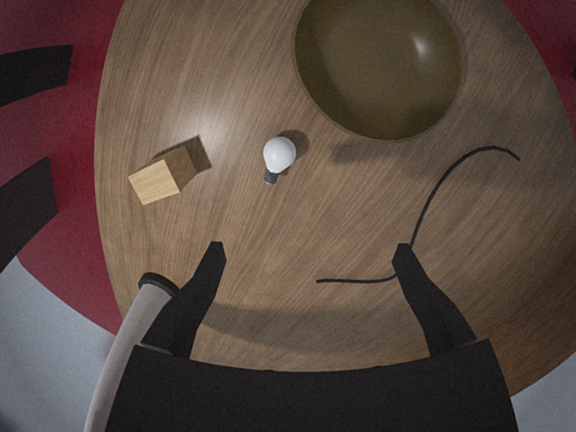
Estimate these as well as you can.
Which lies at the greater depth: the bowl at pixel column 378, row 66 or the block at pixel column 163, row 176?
block
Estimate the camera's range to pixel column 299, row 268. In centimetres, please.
31.5
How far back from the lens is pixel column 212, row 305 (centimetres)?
38.7
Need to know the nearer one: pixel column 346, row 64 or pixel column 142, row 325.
pixel column 346, row 64
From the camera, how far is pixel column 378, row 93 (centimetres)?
17.9
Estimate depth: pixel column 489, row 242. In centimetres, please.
27.6
